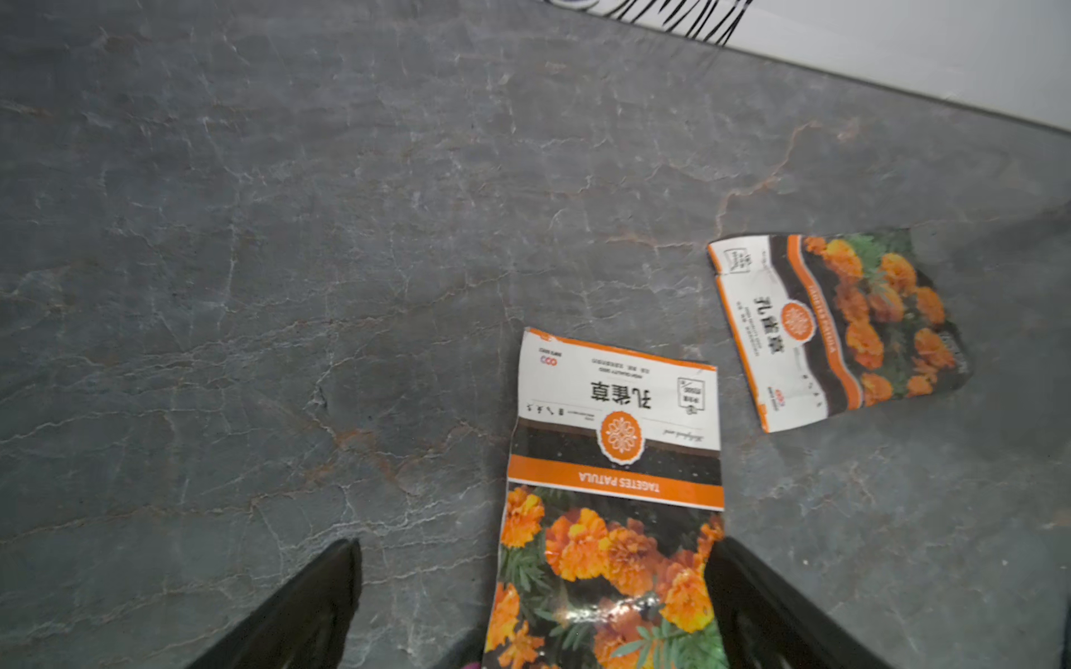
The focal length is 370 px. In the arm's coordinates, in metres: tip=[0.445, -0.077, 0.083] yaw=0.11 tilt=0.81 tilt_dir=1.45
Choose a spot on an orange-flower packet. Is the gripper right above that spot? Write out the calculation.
Orange-flower packet: pixel (845, 333)
Where the gripper would land: (490, 514)
Error right in the picture ≈ 0.223 m
Error up in the picture ≈ 0.094 m
Picture right, in the arm's axes = (cos(yaw), sin(yaw)) = (cos(0.11), sin(0.11)) = (0.994, 0.110)
Picture up, in the arm's axes = (-sin(yaw), cos(yaw)) = (-0.110, 0.994)
Move = error right * picture right + error up * picture up = 0.223 * (0.994, 0.110) + 0.094 * (-0.110, 0.994) = (0.211, 0.118) m
Target = tip + move = (0.445, -0.077) + (0.211, 0.118) = (0.656, 0.041) m
Length of the move = sqrt(0.211^2 + 0.118^2) = 0.242 m
Lined up (within 0.02 m)? 0.242 >= 0.02, so no
